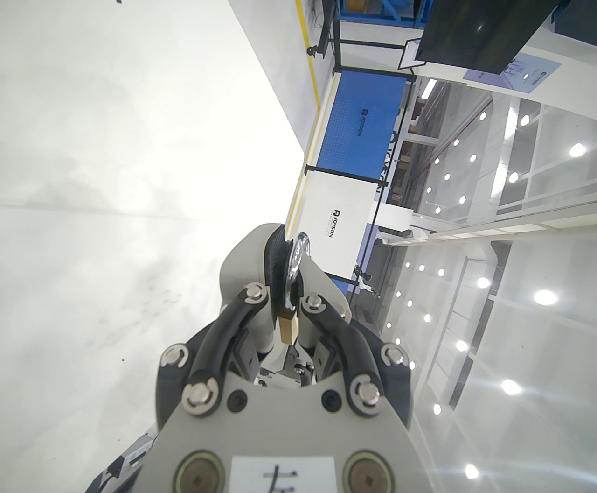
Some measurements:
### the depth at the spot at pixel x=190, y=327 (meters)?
0.4 metres

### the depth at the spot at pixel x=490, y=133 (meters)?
3.8 metres

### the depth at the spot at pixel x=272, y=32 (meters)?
1.4 metres

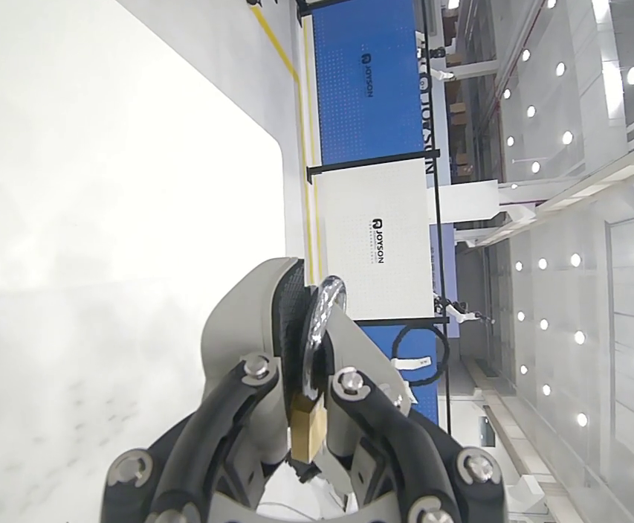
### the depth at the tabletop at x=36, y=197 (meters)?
0.2 metres

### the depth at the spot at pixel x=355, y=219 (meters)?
3.2 metres

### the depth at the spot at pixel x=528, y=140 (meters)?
5.3 metres

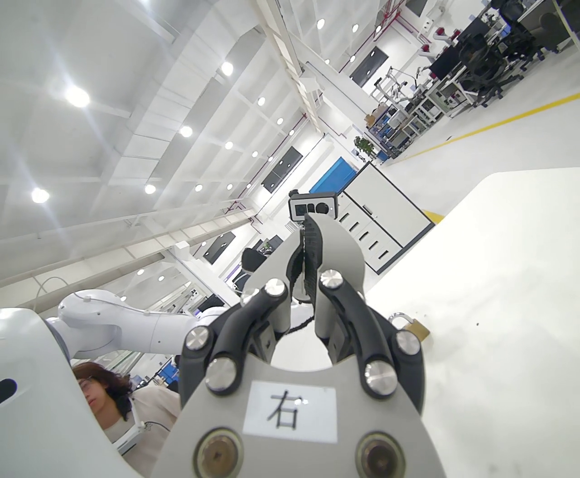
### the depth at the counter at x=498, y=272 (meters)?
0.3 metres

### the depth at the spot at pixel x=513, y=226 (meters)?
0.3 metres

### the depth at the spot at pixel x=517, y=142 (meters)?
1.8 metres

